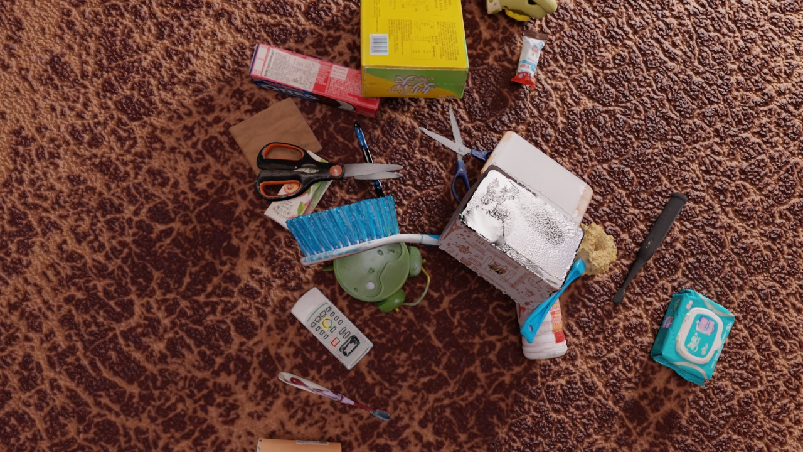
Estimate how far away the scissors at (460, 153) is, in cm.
94.4
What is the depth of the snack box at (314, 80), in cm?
91.6
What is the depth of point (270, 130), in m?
0.912
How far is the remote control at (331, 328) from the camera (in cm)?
89.8
